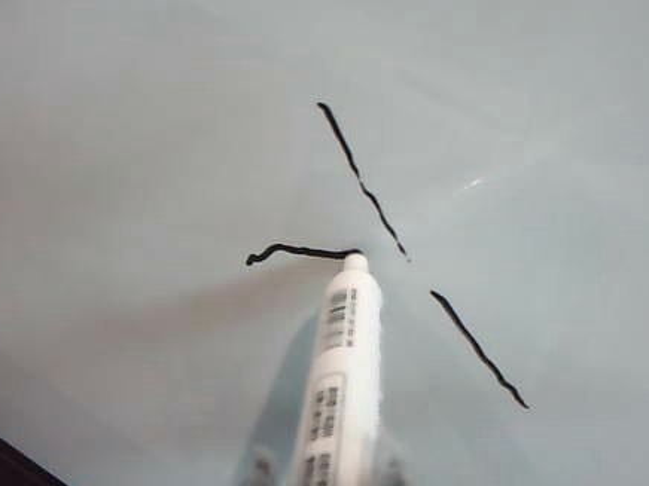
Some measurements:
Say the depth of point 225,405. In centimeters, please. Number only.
24.4
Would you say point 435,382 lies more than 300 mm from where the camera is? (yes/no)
No
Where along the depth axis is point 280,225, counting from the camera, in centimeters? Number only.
20.0
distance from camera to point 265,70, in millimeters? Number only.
181
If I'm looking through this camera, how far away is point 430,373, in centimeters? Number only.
19.7
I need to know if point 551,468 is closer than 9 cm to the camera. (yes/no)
No
